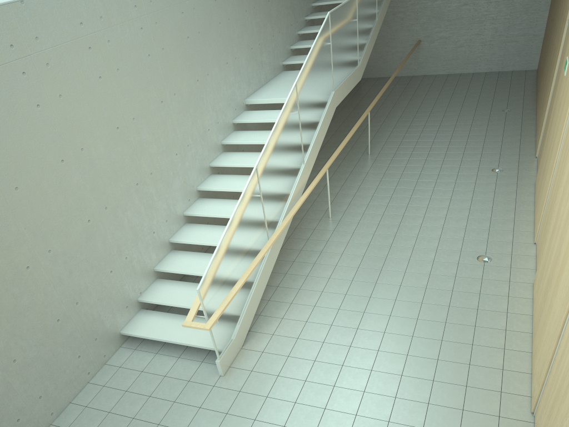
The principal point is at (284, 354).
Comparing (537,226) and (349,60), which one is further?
(349,60)

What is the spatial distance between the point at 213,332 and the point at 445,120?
8531 mm

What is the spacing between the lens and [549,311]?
4.32 metres

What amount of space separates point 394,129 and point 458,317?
263 inches

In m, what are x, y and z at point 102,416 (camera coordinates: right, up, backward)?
(-1.97, -0.67, -5.11)

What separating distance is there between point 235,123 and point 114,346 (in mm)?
4257

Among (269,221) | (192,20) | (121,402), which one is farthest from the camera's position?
(192,20)

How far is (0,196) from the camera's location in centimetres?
420

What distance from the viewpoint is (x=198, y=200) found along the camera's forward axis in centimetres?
703

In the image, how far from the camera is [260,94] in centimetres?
802

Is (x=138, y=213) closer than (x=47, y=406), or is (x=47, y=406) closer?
(x=47, y=406)

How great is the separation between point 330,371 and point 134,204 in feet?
10.4

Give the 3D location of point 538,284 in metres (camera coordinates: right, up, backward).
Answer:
(2.89, 0.80, -5.38)

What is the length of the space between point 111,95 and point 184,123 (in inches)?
55.9

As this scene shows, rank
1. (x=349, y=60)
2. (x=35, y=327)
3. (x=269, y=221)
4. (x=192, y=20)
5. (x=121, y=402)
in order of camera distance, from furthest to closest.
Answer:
1. (x=349, y=60)
2. (x=192, y=20)
3. (x=269, y=221)
4. (x=121, y=402)
5. (x=35, y=327)

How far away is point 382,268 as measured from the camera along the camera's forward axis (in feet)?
21.3

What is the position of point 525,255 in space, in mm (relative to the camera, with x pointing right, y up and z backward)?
(3212, 1325, -6296)

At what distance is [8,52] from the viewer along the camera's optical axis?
406 centimetres

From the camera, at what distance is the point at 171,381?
5384mm

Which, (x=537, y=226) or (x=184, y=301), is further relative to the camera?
(x=537, y=226)

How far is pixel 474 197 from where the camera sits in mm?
7668

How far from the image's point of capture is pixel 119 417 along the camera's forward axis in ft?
16.6

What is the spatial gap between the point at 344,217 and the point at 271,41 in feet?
11.9
